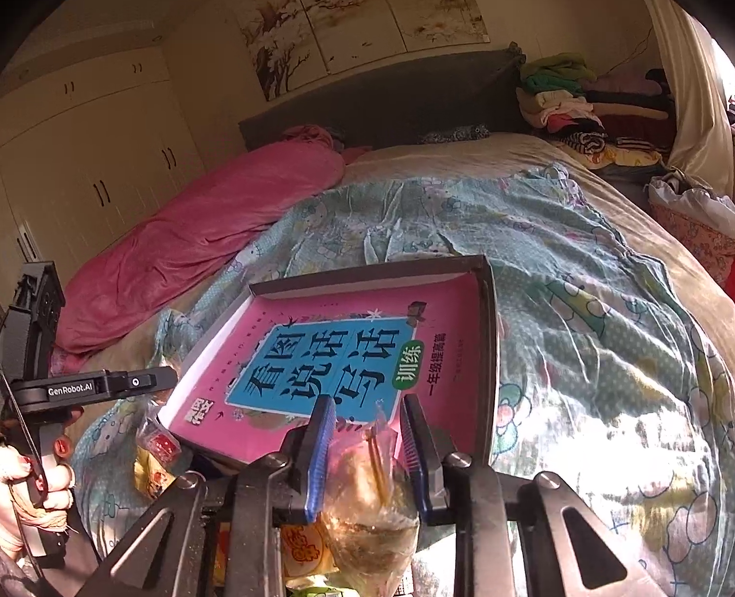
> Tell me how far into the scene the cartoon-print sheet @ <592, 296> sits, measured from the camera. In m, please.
0.201 m.
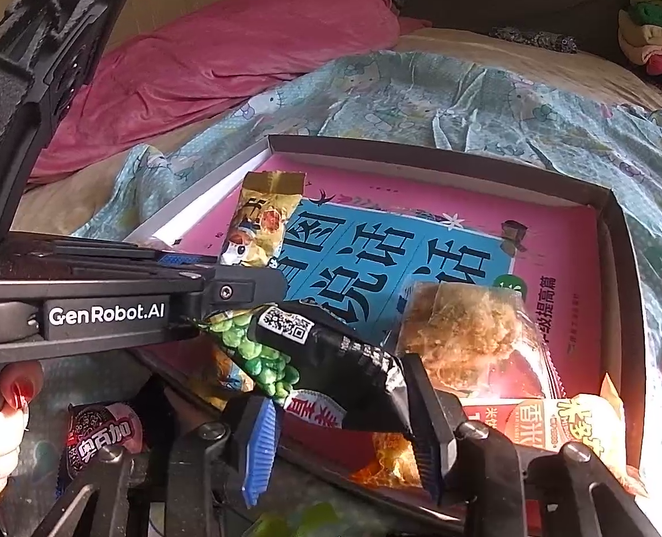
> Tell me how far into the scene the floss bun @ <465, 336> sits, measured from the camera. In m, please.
0.129 m.
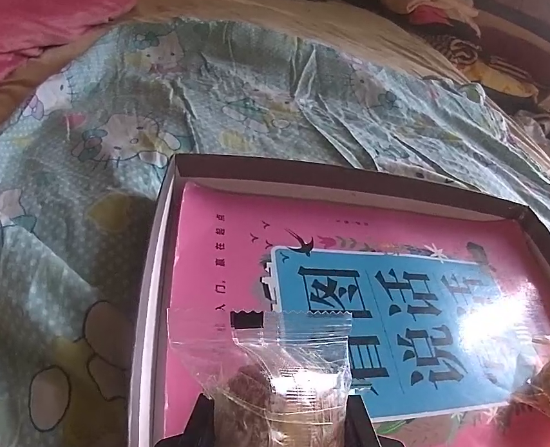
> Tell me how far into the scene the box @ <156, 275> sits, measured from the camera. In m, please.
0.192 m.
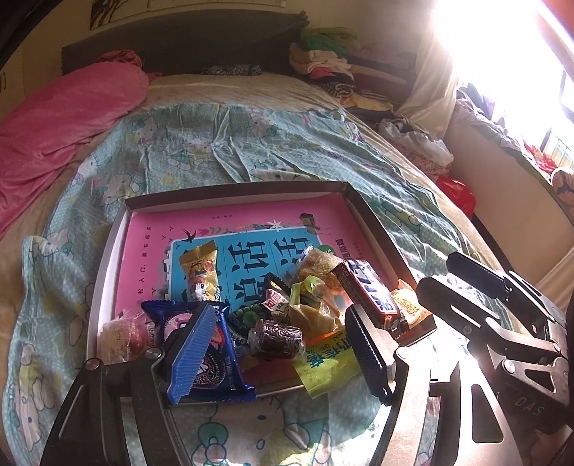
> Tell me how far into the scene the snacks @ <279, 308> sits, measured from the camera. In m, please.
0.168 m.
